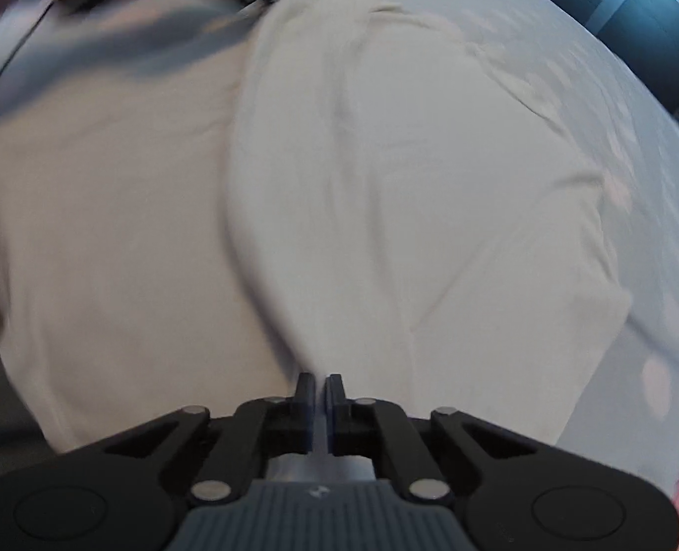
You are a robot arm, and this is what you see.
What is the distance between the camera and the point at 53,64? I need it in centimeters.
23.6 cm or so.

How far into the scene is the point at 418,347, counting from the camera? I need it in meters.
Roughly 0.213 m from the viewpoint.

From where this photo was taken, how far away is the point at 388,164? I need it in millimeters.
Its depth is about 270 mm.

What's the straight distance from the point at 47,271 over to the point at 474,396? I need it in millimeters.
Around 269 mm, point to point.

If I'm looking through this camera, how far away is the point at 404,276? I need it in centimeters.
Somewhere near 23.1 cm.

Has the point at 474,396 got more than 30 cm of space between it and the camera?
Nope.

